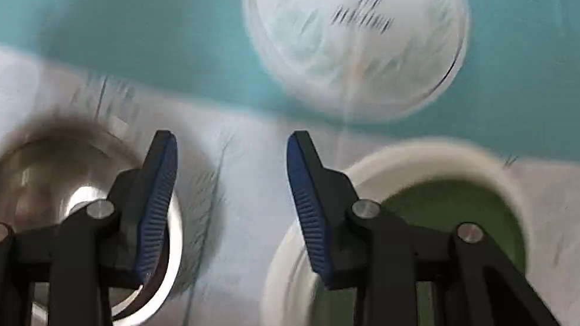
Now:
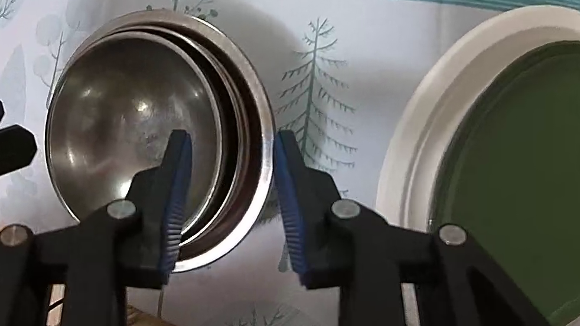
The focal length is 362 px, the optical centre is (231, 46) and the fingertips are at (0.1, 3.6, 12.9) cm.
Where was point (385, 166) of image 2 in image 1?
[268, 280]
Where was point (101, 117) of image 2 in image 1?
[35, 201]
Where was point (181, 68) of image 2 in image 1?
[104, 160]
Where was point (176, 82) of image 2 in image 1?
[100, 172]
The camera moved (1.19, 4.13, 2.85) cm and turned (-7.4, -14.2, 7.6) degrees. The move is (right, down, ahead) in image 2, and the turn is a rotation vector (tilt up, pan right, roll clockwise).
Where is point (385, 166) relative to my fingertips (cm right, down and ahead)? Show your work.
In image 1: (268, 280)
Lens distortion: too large to triangulate
Depth by eye ~ 17.7 cm
Right of the camera ~ 8.4 cm
Down from the camera ~ 6.5 cm
From the fingertips = (right, down, depth) - fingertips = (8.4, 6.5, 17.7) - (0.1, 3.6, 12.9) = (8.3, 2.9, 4.8) cm
Between the fingers? no
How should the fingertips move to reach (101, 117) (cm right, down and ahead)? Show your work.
In image 1: (35, 201)
Lens distortion: too large to triangulate
Depth by eye ~ 17.8 cm
Right of the camera ~ -6.8 cm
Down from the camera ~ 3.7 cm
From the fingertips = (right, down, depth) - fingertips = (-6.8, 3.7, 17.8) - (0.1, 3.6, 12.9) = (-6.9, 0.1, 4.9) cm
Between the fingers? no
